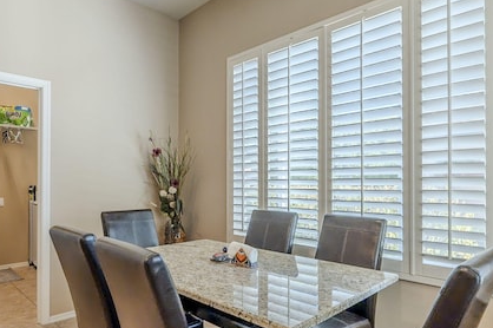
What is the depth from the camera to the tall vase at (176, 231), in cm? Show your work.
Opposite edges: (173, 218), (173, 243)
Actual size across the view: about 29.0 cm
Size in pixels = 243 - 218 = 25 px
Focal length: about 340 px
Distance from the camera = focal length * actual size / size in pixels = 340 * 29.0 / 25 = 394.4 cm
